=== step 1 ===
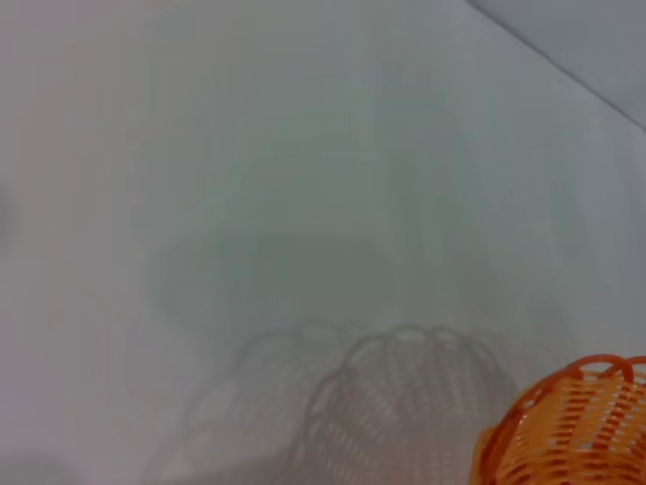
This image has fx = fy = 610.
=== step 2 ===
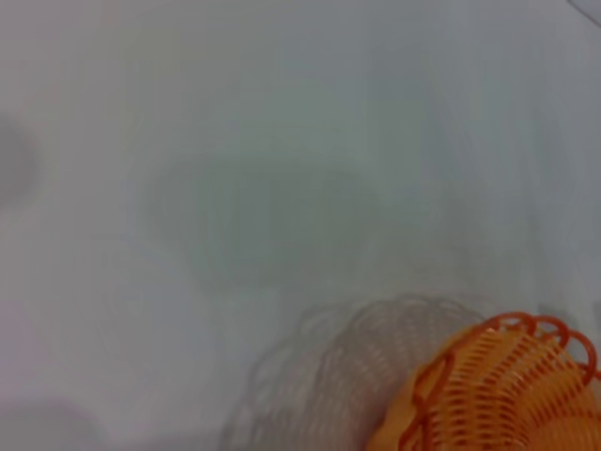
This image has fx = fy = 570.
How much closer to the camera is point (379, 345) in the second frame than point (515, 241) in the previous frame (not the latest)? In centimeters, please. 13.2
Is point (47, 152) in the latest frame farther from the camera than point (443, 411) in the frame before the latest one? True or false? false
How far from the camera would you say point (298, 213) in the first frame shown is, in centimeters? 26.2
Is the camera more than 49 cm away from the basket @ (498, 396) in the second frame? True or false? false
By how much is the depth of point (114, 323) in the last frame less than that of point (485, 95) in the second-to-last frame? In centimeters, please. 23.6
